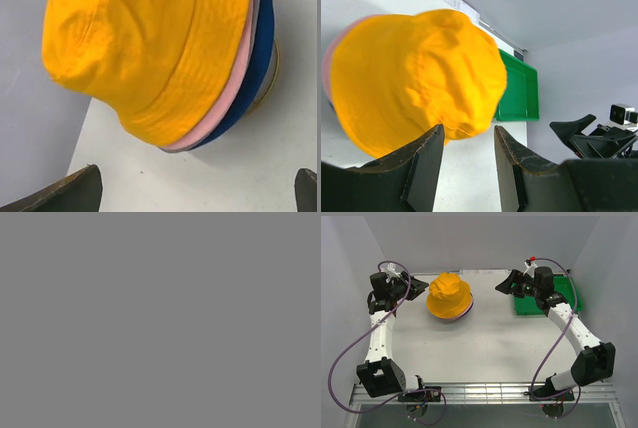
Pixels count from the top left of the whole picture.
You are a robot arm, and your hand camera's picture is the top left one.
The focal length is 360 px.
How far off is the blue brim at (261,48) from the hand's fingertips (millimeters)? around 231 mm
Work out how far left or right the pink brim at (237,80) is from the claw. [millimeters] right 29 mm
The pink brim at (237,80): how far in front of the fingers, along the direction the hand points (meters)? around 0.172 m
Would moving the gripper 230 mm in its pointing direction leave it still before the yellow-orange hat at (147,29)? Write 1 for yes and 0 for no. 0
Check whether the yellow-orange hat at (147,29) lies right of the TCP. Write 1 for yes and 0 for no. 0
